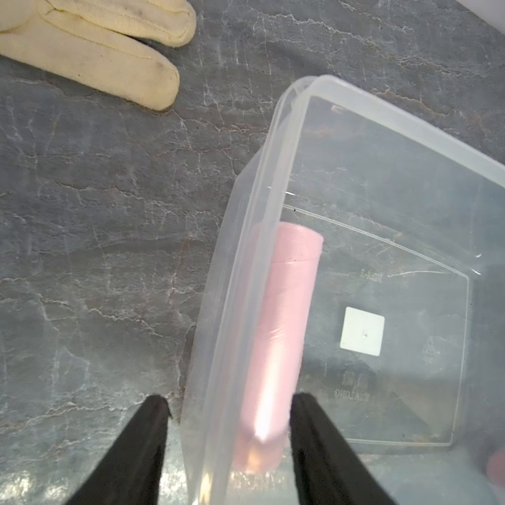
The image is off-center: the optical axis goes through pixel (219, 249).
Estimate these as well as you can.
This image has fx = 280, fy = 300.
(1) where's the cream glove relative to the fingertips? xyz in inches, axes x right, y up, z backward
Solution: (-3.7, 6.4, -2.5)
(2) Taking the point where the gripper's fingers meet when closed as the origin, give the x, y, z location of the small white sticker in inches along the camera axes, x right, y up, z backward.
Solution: (4.4, -0.5, -5.2)
